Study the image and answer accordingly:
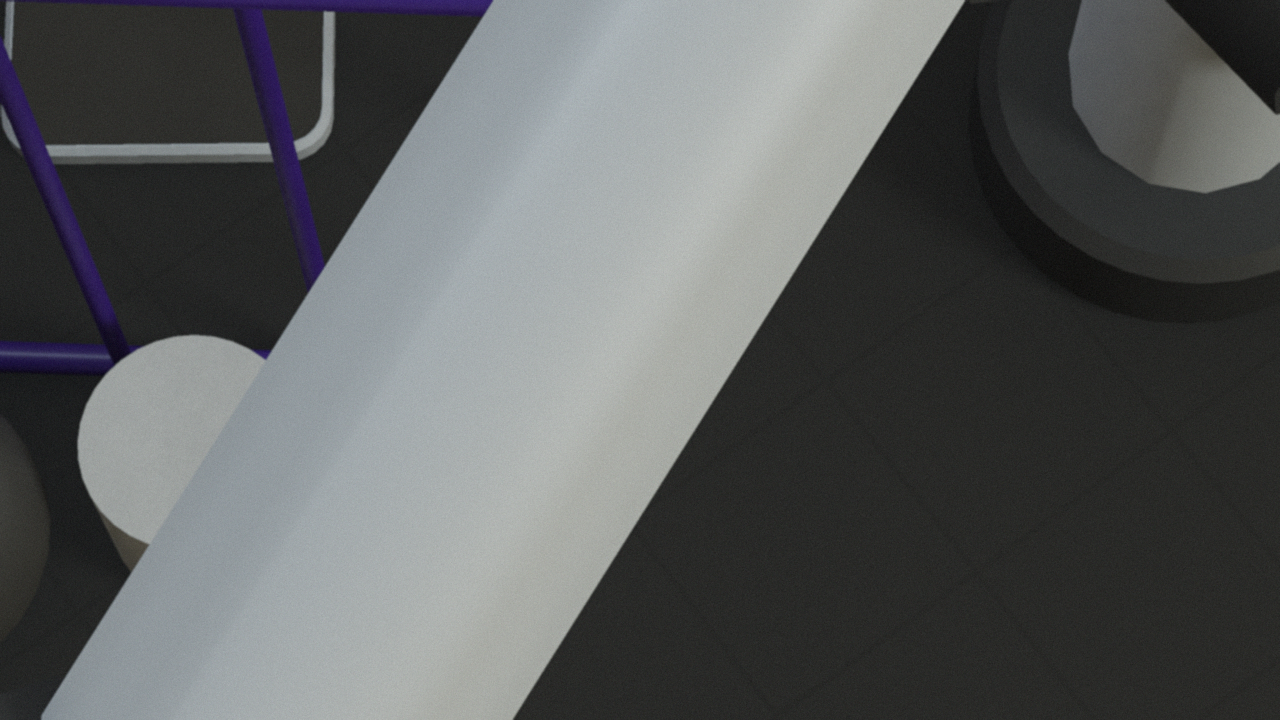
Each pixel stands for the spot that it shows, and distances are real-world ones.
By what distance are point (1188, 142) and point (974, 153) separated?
2.71 inches

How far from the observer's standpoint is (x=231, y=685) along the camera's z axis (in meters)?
0.509

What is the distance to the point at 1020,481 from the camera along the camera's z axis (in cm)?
86.5

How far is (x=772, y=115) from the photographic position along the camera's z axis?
513 millimetres

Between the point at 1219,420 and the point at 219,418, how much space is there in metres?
0.223

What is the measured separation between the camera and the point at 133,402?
2.695ft

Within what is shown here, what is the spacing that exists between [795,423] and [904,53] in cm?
34.9

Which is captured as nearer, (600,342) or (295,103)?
(600,342)

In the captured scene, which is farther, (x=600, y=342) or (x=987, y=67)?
(x=987, y=67)

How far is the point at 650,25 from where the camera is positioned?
511 millimetres

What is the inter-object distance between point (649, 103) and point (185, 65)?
395mm

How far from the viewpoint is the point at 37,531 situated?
821 millimetres

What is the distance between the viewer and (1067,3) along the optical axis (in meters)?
0.863

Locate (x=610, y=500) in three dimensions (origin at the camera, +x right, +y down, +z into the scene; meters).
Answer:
(-0.004, 0.019, 0.521)

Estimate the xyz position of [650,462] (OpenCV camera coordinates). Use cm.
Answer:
(0.1, 1.4, 52.5)

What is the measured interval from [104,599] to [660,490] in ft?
0.410

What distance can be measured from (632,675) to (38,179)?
0.596 ft

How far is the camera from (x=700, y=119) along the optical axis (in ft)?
1.677

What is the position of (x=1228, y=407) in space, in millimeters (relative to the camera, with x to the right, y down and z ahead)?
(131, 11, 870)

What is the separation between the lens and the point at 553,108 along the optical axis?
51.2cm

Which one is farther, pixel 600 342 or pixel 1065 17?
pixel 1065 17
